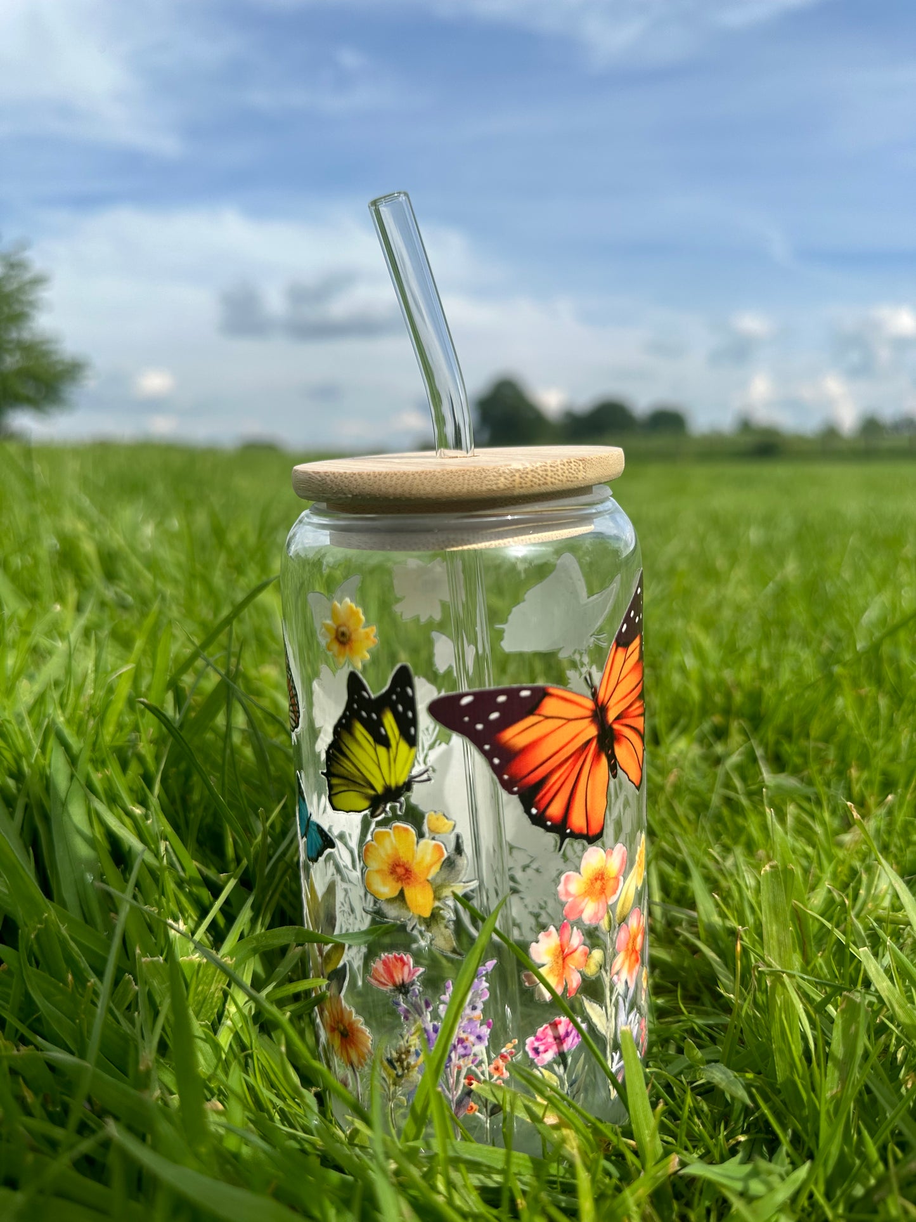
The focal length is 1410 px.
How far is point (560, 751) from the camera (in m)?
0.294
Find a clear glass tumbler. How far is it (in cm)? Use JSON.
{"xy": [471, 788], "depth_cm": 30.2}
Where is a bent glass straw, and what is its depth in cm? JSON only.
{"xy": [425, 323], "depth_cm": 31.7}
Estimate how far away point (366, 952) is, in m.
0.304
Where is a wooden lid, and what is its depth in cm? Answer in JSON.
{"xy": [457, 478], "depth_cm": 27.2}
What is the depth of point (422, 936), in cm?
30.1
